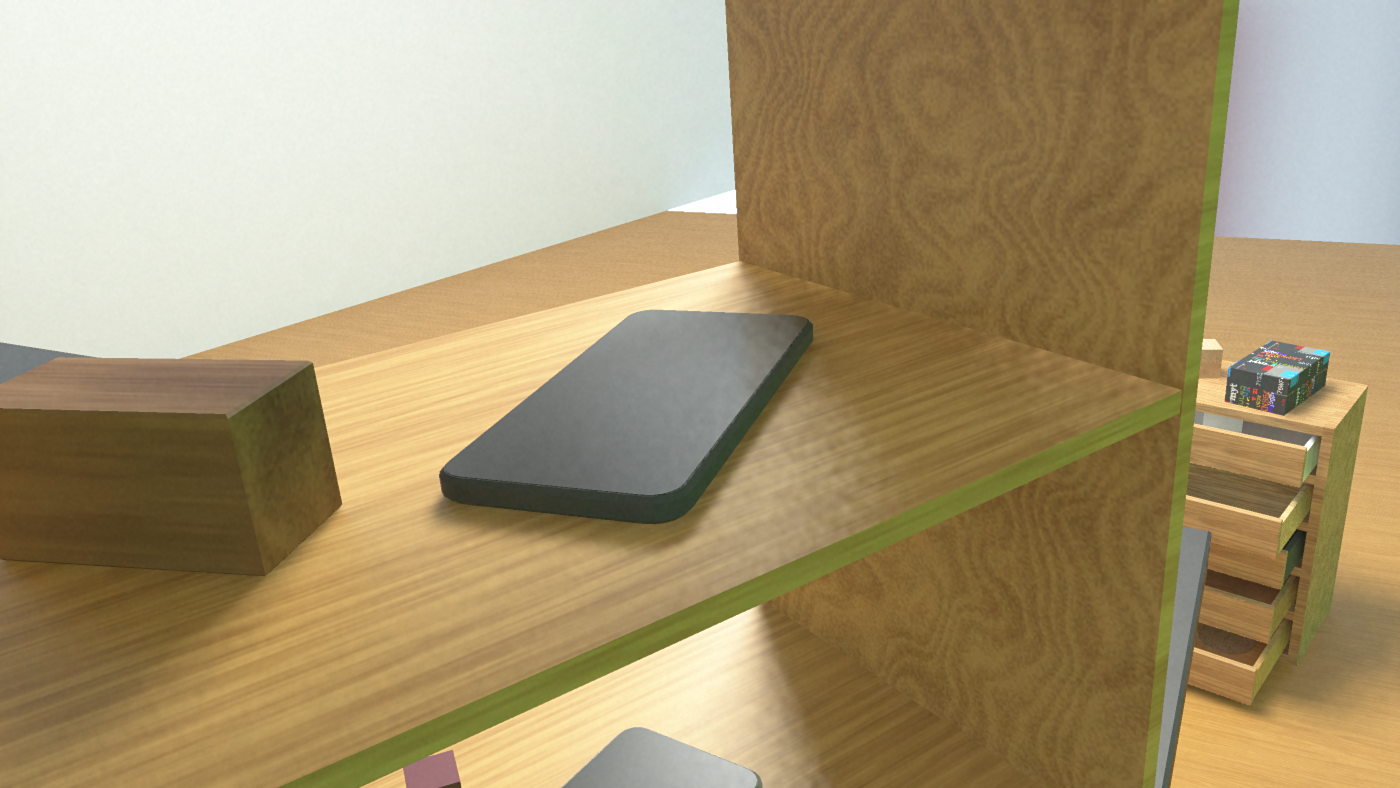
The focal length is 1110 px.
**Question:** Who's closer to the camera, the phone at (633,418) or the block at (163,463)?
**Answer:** the block

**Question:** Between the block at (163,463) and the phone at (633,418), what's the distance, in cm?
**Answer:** 12.7 cm

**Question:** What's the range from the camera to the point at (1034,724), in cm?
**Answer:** 43.7 cm

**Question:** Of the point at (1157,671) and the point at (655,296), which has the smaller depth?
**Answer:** the point at (1157,671)

